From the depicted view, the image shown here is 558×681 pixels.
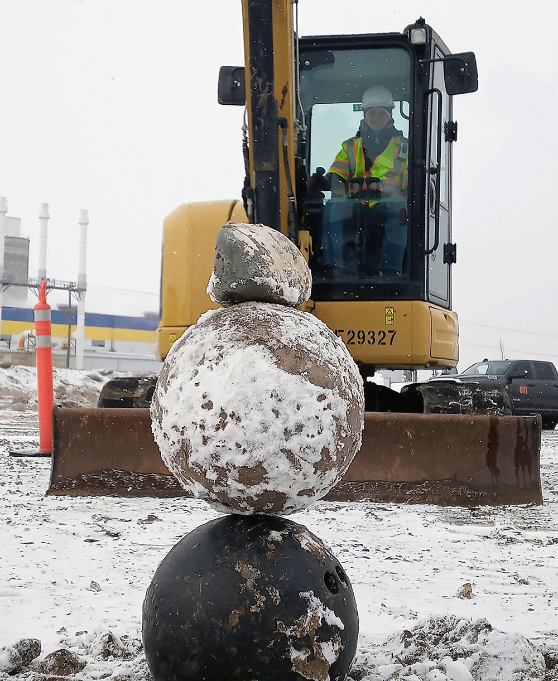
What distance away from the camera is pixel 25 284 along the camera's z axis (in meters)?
26.6

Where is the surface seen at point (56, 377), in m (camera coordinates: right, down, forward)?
(-6.00, 0.99, 18.08)

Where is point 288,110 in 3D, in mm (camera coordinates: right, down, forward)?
(61, -1441, 4207)

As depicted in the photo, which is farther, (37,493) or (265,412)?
(37,493)

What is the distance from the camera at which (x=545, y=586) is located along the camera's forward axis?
274cm

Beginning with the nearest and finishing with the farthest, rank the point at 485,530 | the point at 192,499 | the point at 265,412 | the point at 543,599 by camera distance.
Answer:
the point at 265,412 → the point at 543,599 → the point at 485,530 → the point at 192,499

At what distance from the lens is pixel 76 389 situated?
17594 millimetres

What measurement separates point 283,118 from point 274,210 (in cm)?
57

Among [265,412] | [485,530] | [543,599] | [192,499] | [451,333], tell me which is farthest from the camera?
[451,333]

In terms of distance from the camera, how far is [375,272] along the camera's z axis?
15.5ft

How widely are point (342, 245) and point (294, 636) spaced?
11.4 ft

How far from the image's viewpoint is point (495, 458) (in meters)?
4.11

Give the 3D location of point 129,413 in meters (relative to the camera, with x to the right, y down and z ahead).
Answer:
(-0.97, 0.47, 4.36)

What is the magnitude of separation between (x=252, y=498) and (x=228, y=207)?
3.56 meters

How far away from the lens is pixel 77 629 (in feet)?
7.16

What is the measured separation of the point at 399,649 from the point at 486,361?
12707mm

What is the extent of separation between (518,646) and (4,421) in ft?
33.2

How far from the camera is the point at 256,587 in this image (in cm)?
161

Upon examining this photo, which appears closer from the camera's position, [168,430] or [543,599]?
[168,430]

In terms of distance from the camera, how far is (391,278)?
468 cm

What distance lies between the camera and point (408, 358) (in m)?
4.48

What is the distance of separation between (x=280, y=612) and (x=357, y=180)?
3.62m

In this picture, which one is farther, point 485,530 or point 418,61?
point 418,61
